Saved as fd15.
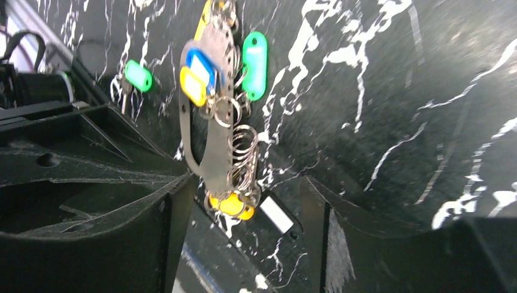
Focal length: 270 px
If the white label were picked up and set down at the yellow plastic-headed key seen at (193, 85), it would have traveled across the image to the left.
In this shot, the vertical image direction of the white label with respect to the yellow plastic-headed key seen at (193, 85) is down.
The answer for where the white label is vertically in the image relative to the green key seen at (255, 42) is down.
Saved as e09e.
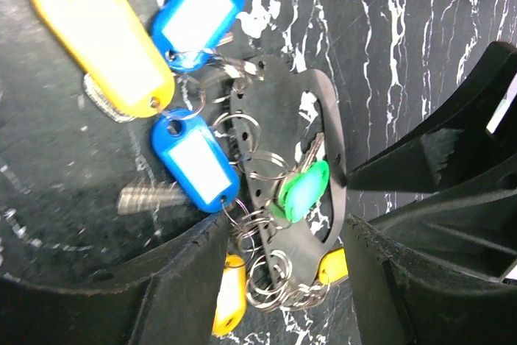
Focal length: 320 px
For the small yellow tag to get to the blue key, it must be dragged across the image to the right.
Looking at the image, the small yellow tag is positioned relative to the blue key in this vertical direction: up.
